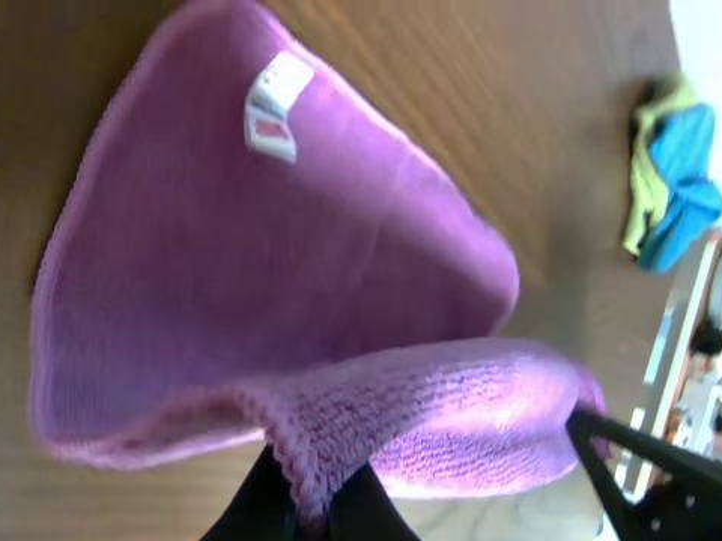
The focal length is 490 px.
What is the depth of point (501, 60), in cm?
29.8
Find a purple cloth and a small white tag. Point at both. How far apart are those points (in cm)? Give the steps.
Purple cloth: at (268, 290), depth ≈ 20.0 cm
Small white tag: at (282, 81), depth ≈ 18.1 cm
Gap in the image plane ≈ 7.9 cm
Depth gap = 20.0 − 18.1 = 1.9 cm
Straight-line distance = √(gap in the image plane² + depth gap²) = √(7.9² + 1.9²) = 8.1 cm
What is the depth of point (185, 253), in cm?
17.2
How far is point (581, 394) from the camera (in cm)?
27.1
